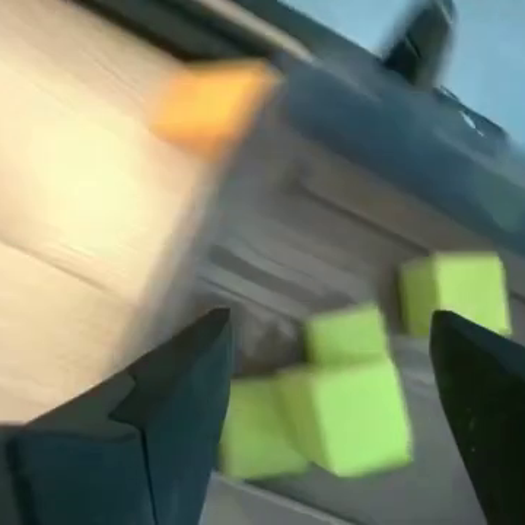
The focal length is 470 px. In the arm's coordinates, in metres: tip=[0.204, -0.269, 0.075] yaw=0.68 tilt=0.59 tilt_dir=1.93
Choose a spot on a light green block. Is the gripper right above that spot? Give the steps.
Light green block: pixel (449, 282)
Spot straight below the gripper: (269, 347)
Gap right in the picture ≈ 0.067 m
Gap up in the picture ≈ 0.026 m
Picture right, in the arm's axes = (cos(yaw), sin(yaw)) = (cos(0.68), sin(0.68)) = (0.778, 0.629)
Picture up, in the arm's axes = (-sin(yaw), cos(yaw)) = (-0.629, 0.778)
Move = gap right × picture right + gap up × picture up = 0.067 × (0.778, 0.629) + 0.026 × (-0.629, 0.778) = (0.036, 0.062) m
Target = tip + move = (0.204, -0.269) + (0.036, 0.062) = (0.240, -0.207) m
Distance to move = √(0.036² + 0.062²) = 0.072 m
Lined up (within 0.02 m)? 0.072 ≥ 0.02, so no
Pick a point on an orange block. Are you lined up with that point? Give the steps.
Orange block: pixel (216, 95)
Spot straight below the gripper: (269, 347)
Gap right in the picture ≈ -0.027 m
Gap up in the picture ≈ 0.094 m
Picture right, in the arm's axes = (cos(yaw), sin(yaw)) = (cos(0.68), sin(0.68)) = (0.778, 0.629)
Picture up, in the arm's axes = (-sin(yaw), cos(yaw)) = (-0.629, 0.778)
Move = gap right × picture right + gap up × picture up = -0.027 × (0.778, 0.629) + 0.094 × (-0.629, 0.778) = (-0.080, 0.056) m
Target = tip + move = (0.204, -0.269) + (-0.080, 0.056) = (0.124, -0.213) m
Distance to move = √((-0.080)² + 0.056²) = 0.098 m
Lined up (within 0.02 m)? 0.098 ≥ 0.02, so no
